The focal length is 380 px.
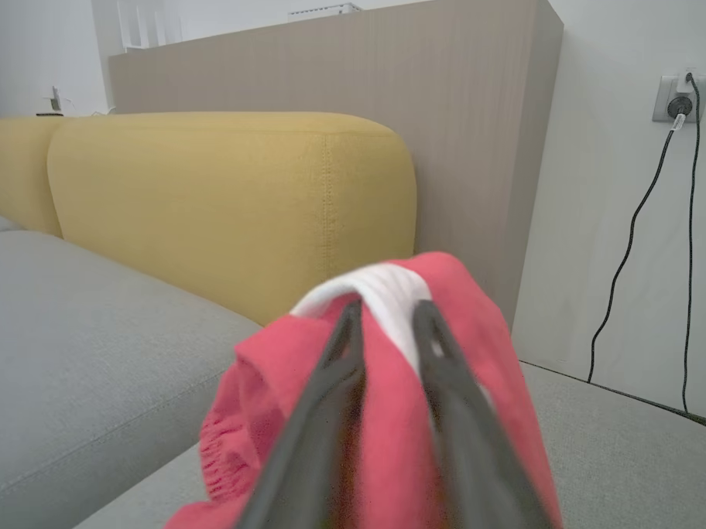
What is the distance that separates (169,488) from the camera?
0.324 m

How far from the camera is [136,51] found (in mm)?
1334

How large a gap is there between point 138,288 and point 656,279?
110.6 cm

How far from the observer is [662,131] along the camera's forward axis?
0.729m

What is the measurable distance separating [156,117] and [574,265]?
1.051 meters

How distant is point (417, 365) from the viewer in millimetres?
83

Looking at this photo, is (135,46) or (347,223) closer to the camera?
(347,223)

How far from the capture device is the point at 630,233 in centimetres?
80.7

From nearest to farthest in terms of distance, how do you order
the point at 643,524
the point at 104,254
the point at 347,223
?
the point at 643,524 → the point at 347,223 → the point at 104,254

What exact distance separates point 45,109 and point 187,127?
157.3 centimetres

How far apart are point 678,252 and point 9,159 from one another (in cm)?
197.0

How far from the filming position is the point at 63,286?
29.46 inches

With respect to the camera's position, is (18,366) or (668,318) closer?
(18,366)

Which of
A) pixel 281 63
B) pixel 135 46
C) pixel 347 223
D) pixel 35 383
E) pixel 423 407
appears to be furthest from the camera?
pixel 135 46

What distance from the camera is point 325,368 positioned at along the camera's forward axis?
0.260 feet

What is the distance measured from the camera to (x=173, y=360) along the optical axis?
539 millimetres

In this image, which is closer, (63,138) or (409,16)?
(409,16)

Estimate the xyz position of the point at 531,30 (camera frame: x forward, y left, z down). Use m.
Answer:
(0.624, -0.302, -0.398)

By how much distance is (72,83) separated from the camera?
1.617 m

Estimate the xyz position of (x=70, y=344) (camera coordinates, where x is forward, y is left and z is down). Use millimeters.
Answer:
(549, 390, 112)

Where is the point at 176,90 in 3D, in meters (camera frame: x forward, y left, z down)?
(1.255, 0.550, -0.547)

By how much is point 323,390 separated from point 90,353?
1.922ft

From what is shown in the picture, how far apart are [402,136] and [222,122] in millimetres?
356
